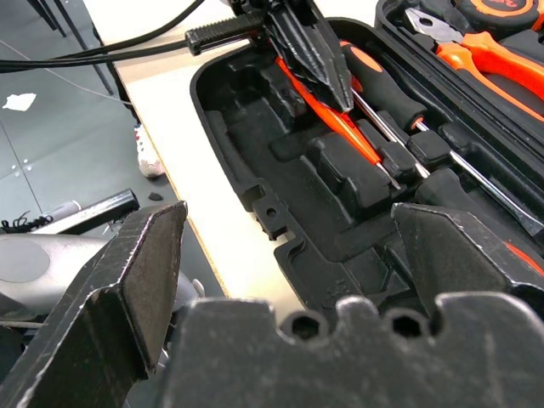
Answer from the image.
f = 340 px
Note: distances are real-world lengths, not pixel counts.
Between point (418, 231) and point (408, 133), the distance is 13.7 cm.
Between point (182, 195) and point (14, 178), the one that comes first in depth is point (182, 195).
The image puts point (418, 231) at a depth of 9.0 cm.
